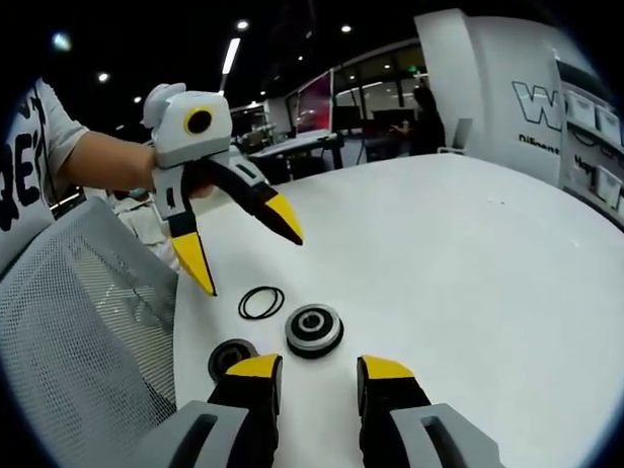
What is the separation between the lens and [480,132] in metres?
1.266

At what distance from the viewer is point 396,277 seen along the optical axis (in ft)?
0.646

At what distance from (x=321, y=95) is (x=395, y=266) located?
65.1 centimetres

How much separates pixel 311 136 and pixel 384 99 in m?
2.959

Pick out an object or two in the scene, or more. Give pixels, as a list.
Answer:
- loose black rubber ring [261, 302]

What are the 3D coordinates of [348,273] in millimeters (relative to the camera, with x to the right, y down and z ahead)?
(38, 40, 216)

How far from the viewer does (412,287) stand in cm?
18.1

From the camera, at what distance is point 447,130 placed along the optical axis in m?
1.660

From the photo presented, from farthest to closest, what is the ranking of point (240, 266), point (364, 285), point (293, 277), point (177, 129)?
1. point (240, 266)
2. point (293, 277)
3. point (364, 285)
4. point (177, 129)

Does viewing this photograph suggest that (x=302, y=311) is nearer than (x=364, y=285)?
Yes

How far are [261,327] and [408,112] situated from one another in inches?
104.67

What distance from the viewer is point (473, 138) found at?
136.5 centimetres

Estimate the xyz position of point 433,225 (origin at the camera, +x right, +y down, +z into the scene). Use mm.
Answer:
(169, -15, 268)

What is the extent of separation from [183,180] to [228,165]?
45 millimetres

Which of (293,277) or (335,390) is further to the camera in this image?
(293,277)

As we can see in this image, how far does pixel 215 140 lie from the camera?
172 mm

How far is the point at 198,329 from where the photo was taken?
178 mm

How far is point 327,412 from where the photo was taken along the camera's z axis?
0.100 meters
